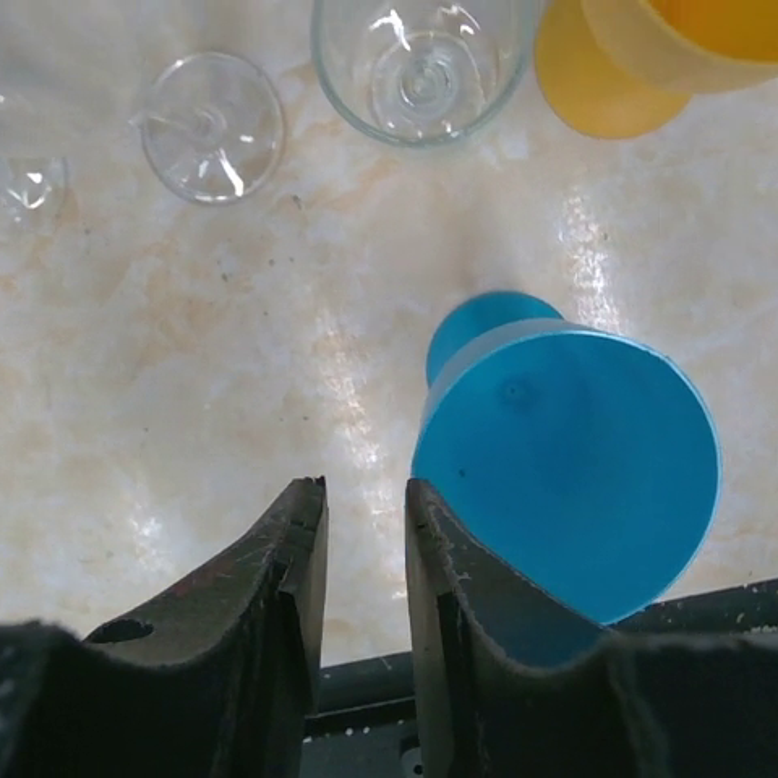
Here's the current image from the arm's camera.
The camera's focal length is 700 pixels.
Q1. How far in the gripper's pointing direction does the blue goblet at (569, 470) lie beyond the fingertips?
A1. 5.4 cm

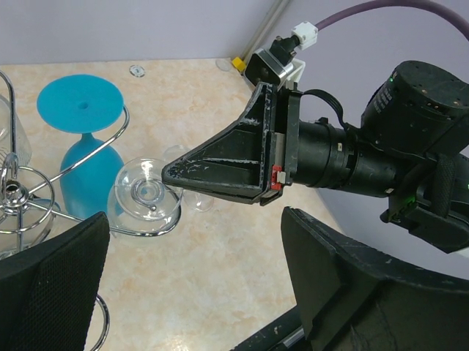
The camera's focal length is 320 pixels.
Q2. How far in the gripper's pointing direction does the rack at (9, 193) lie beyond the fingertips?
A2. 5.5 cm

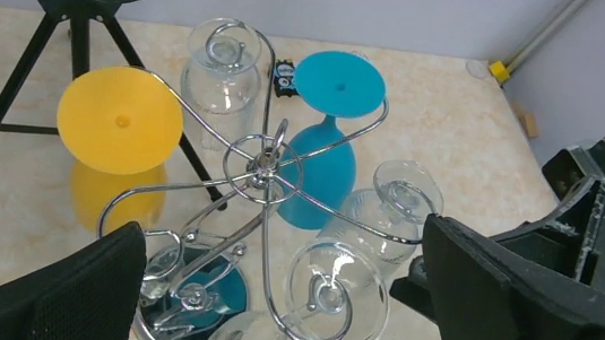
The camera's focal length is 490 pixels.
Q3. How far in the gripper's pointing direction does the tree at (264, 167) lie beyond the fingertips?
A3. 13.2 cm

